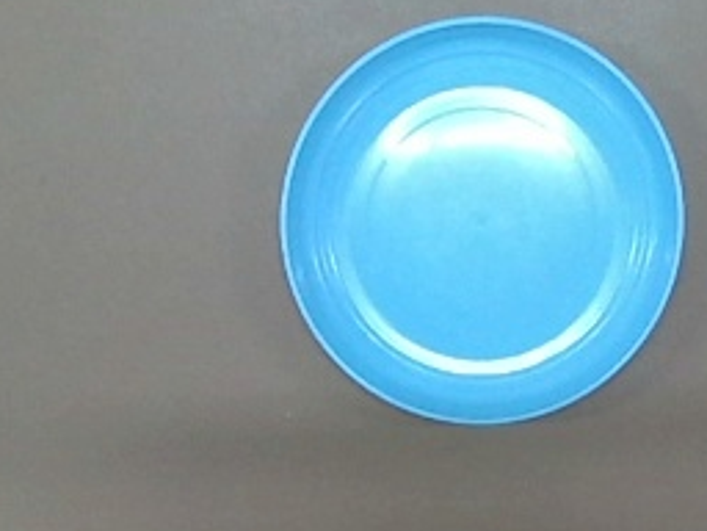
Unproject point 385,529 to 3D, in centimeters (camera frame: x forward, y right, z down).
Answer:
(56.9, 1.7, 14.3)

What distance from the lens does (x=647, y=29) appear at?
1.770ft

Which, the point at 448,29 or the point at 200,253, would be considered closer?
the point at 448,29

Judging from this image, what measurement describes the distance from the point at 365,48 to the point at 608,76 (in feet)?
0.398

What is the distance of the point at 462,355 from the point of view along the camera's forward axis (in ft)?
1.806

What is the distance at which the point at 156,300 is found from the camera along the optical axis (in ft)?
1.887

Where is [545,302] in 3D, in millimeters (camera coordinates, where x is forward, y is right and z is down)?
(546, 98, 20)

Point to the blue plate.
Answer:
(481, 219)

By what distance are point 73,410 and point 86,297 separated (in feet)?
0.204

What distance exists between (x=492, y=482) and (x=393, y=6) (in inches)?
9.76

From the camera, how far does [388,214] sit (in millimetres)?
552

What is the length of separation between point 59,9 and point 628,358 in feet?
1.099

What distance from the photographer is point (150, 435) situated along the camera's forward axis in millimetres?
580

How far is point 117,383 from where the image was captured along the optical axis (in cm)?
58.0

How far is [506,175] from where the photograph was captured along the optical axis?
1.789 feet

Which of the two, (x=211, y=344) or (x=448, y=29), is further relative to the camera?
(x=211, y=344)

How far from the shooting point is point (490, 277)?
54.9cm
